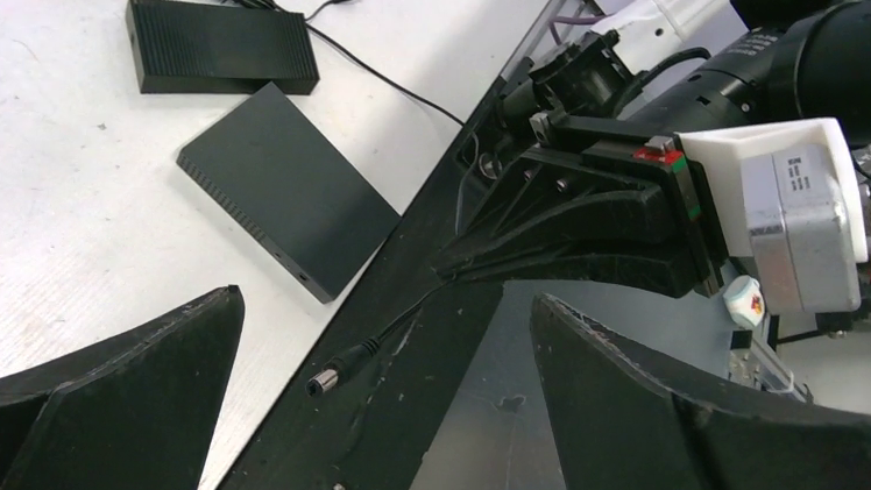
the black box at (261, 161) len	15.5 centimeters
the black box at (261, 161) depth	38.8 centimeters
